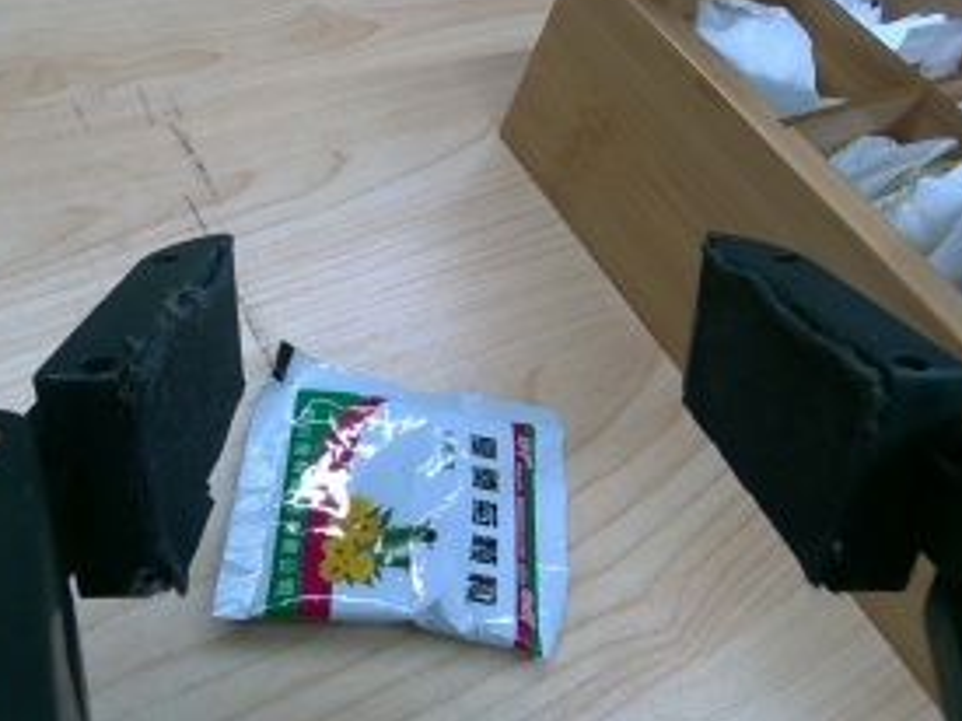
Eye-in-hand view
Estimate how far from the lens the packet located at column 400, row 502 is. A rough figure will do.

18 cm

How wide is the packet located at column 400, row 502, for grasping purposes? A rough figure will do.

8 cm

